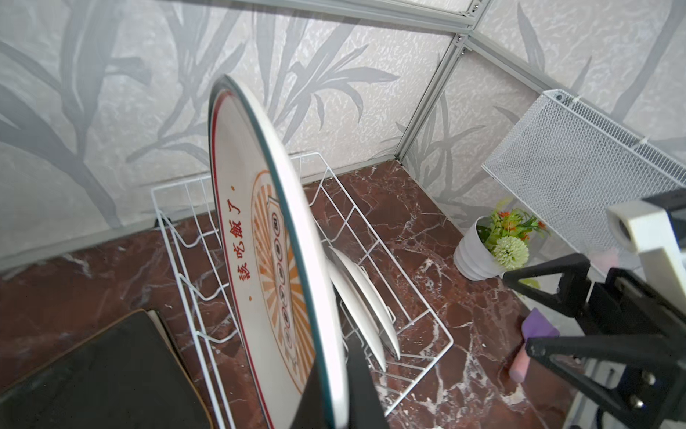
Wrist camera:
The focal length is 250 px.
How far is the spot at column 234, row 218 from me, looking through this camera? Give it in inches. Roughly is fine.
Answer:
~8 inches
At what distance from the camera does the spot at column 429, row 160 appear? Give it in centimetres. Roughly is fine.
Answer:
~84 centimetres
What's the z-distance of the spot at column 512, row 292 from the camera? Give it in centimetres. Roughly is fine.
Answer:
~66 centimetres
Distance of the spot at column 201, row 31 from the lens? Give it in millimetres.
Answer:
~352 millimetres
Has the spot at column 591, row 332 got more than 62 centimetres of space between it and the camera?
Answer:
No
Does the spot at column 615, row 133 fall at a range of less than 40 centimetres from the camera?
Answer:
No
